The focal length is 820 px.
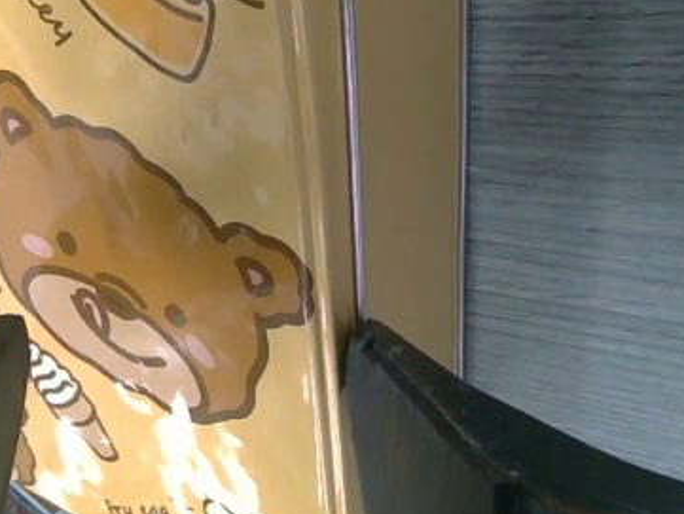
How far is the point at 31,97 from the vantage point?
14.7cm

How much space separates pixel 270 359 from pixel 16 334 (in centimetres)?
4.6

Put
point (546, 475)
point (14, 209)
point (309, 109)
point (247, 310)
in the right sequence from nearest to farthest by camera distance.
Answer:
1. point (546, 475)
2. point (309, 109)
3. point (247, 310)
4. point (14, 209)

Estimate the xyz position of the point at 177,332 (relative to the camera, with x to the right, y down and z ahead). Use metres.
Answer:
(-0.033, 0.015, 0.162)

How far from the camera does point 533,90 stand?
167 millimetres

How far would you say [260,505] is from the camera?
17.9 centimetres

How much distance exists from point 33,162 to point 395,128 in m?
0.07

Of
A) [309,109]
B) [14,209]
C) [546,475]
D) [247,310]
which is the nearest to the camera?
[546,475]

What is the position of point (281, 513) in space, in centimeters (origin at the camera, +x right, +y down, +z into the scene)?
(-1.3, 5.4, 17.5)

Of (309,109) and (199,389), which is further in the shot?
(199,389)

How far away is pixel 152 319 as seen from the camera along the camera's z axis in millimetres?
163

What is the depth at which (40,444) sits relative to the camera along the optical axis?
8.65 inches

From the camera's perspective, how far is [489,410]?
103mm

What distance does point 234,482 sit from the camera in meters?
0.18

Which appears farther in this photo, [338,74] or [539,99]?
[539,99]

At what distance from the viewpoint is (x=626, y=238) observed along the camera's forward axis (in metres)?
0.18

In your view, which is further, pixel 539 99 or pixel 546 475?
pixel 539 99

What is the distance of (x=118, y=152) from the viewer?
14.2 centimetres

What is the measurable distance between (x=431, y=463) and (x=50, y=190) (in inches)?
3.89

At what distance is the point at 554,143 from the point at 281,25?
0.08m

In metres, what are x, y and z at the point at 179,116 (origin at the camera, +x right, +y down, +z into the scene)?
(-0.027, -0.023, 0.130)

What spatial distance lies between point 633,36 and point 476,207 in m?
0.05

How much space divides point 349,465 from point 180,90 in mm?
80
